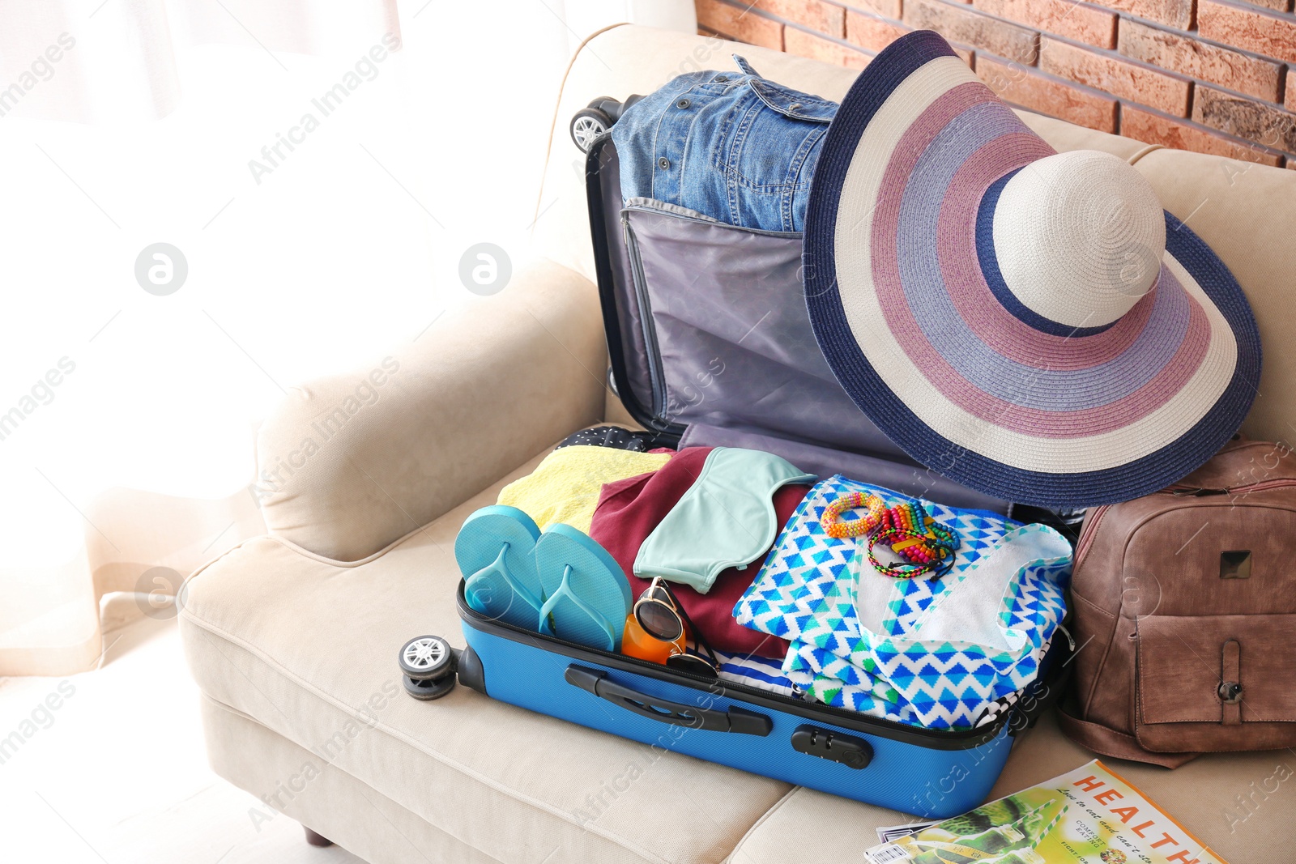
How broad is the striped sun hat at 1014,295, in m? 0.46 meters
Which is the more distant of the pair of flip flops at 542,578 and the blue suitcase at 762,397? The blue suitcase
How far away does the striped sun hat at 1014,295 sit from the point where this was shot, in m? 1.40 meters
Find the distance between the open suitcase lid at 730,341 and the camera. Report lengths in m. 1.62 meters
